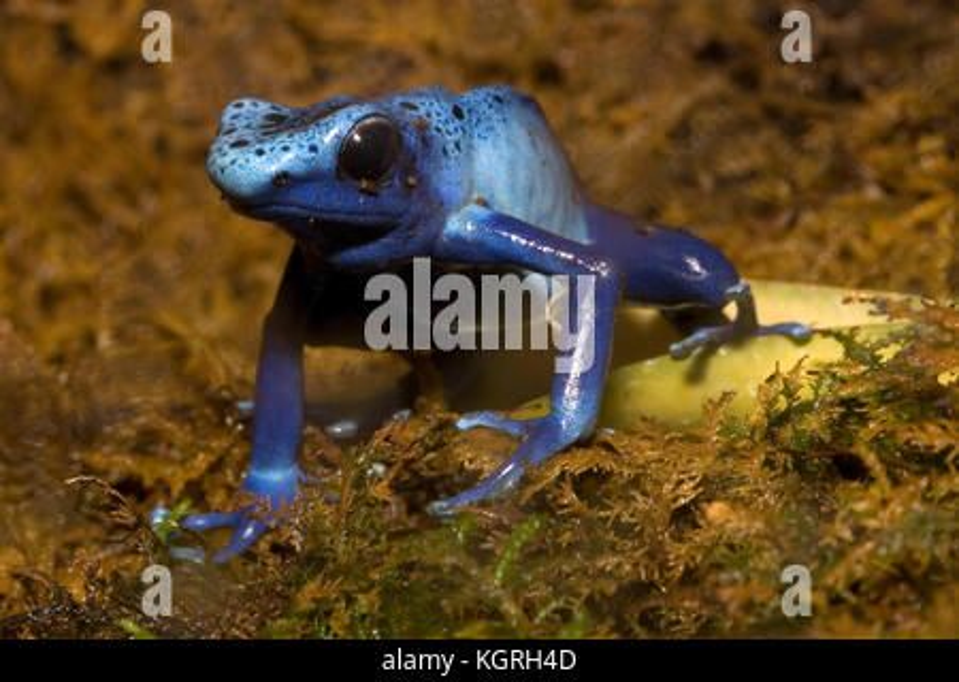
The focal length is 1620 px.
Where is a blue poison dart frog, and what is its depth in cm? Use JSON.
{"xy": [450, 220], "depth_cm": 10.5}
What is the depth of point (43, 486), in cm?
11.8
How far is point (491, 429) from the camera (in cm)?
10.4
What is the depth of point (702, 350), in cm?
10.6
